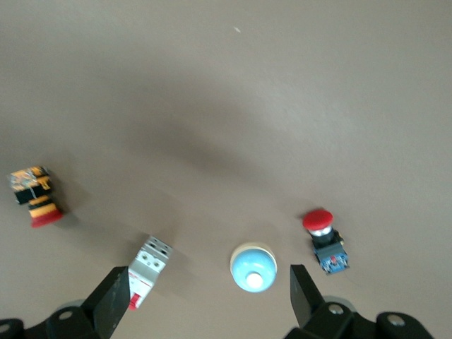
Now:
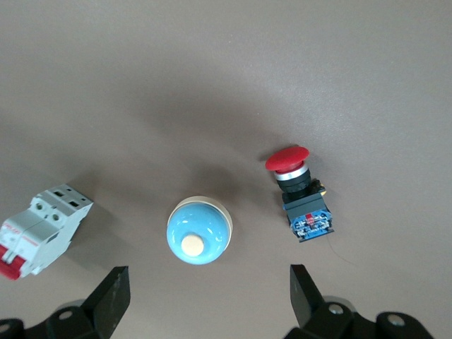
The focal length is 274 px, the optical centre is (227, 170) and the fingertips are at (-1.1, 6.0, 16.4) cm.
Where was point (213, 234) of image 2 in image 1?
[268, 271]
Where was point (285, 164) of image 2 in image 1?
[318, 226]
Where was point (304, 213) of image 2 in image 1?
[329, 255]
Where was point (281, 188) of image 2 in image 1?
[312, 238]
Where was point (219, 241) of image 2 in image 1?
[272, 276]
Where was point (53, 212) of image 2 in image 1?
[154, 260]
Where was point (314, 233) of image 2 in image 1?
[336, 269]
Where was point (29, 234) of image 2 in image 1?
[143, 278]
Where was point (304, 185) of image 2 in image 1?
[330, 238]
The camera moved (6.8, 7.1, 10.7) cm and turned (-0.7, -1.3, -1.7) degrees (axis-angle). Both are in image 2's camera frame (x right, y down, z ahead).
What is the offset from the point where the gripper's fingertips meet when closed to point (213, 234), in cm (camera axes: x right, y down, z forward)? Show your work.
In image 1: (268, 271)
Lens distortion: small
Corrected for the turn = (268, 271) rotated by (0.7, 1.3, 1.7) degrees = (271, 269)
Parallax in x = 271 - 213 = 58 px
Pixels from centre = 271 - 227 = 44 px
Depth = (focal length · move right - pixels from centre · move ahead) / parallax = (274 · 6.8 - 44 · 10.7) / 58 = (1863.2 - 470.8) / 58 = 1392.4 / 58 = 24.0 cm
Right of the camera = (x - centre x) · depth / focal length = (213 - 227) · 24.0 / 274 = -1.2 cm
Down from the camera = (y - centre y) · depth / focal length = (234 - 170) · 24.0 / 274 = 5.6 cm
Offset = (right, down, depth) - fingertips = (-1.2, 5.6, 24.0) - (-1.1, 6.0, 16.4) = (-0.1, -0.4, 7.6) cm
Between the fingers? no
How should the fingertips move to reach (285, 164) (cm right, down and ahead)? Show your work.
In image 1: (318, 226)
Lens distortion: small
Corrected for the turn = (318, 226) rotated by (0.7, 1.3, 1.7) degrees = (323, 226)
Parallax in y = 226 - 164 = 62 px
Pixels from centre = 226 - 170 = 56 px
Depth = (focal length · move down - pixels from centre · move ahead) / parallax = (274 · 7.1 - 56 · 10.7) / 62 = (1945.4 - 599.2) / 62 = 1346.2 / 62 = 21.7 cm
Right of the camera = (x - centre x) · depth / focal length = (285 - 227) · 21.7 / 274 = 4.6 cm
Down from the camera = (y - centre y) · depth / focal length = (164 - 170) · 21.7 / 274 = -0.5 cm
Offset = (right, down, depth) - fingertips = (4.6, -0.5, 21.7) - (-1.1, 6.0, 16.4) = (5.7, -6.5, 5.3) cm
Between the fingers? no
